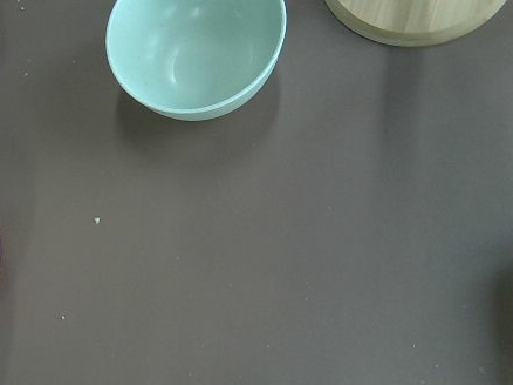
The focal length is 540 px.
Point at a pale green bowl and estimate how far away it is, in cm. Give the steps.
Position in the image: (197, 26)
Opposite edges: (107, 36), (284, 36)
Apparent size = 284 − 107 = 177 px
Real size ≈ 13.3 cm
Depth = focal length × real size ÷ apparent size = 540 × 13.3 ÷ 177 = 40.6 cm
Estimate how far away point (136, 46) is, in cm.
43.1
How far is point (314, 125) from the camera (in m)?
0.42
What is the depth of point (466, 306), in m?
0.37
